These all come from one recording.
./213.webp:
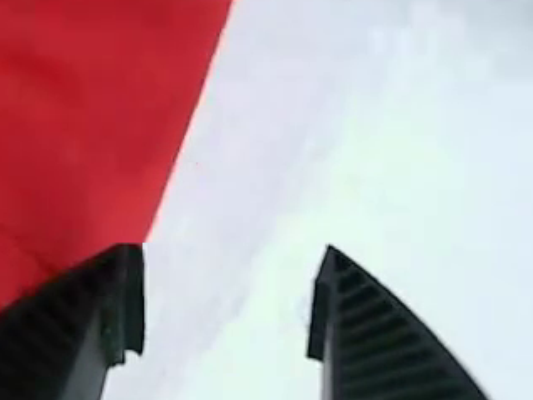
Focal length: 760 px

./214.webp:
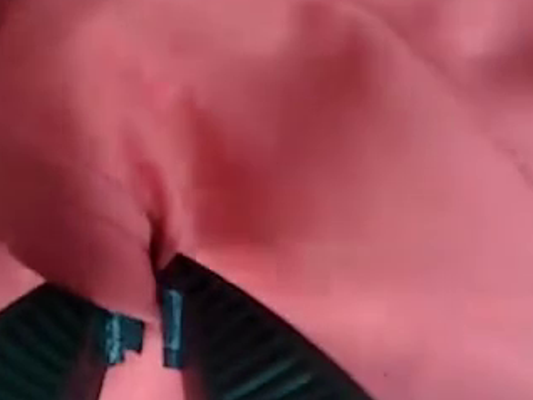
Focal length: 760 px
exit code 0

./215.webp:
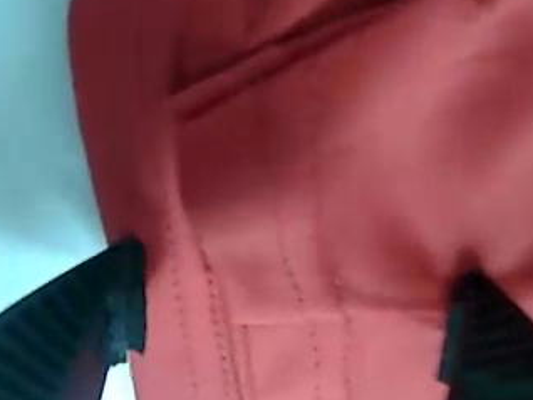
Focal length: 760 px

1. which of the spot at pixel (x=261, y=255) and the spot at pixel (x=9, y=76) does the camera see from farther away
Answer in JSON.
{"result": "spot at pixel (x=261, y=255)"}
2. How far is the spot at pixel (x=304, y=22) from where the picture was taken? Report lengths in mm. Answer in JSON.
{"result_mm": 107}
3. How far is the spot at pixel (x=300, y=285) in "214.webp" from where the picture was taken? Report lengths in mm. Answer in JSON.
{"result_mm": 143}
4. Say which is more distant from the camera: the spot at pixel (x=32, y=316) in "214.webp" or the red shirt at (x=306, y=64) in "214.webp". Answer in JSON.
{"result": "red shirt at (x=306, y=64) in \"214.webp\""}
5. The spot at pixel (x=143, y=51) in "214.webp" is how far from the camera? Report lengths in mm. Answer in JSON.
{"result_mm": 123}
